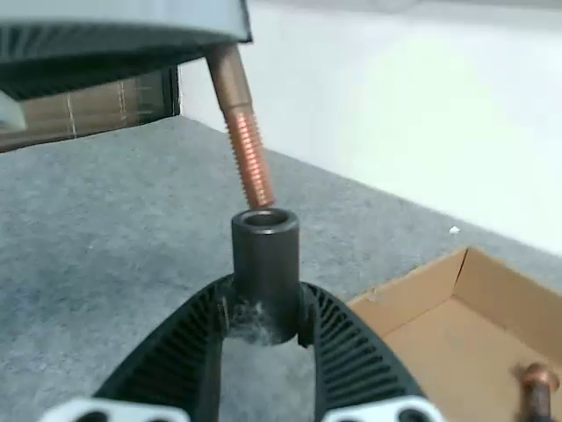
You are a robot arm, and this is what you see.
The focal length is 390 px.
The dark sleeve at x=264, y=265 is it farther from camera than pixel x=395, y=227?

No.

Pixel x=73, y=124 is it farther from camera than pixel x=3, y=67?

Yes.

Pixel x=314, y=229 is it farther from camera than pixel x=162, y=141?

No.

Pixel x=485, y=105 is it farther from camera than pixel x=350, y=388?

Yes.

